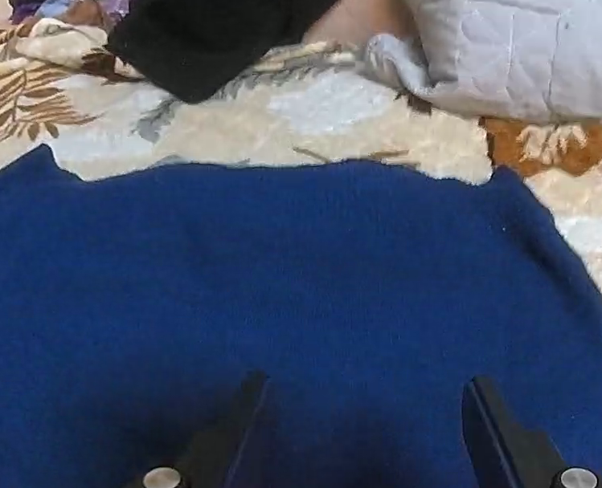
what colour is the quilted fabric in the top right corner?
it's a pale grey or off-white.
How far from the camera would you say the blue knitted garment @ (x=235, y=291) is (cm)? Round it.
22
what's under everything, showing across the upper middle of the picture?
a patterned blanket or bedspread
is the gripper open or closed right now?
it's open, with a wide gap between the two jaws.
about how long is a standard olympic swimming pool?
50 metres
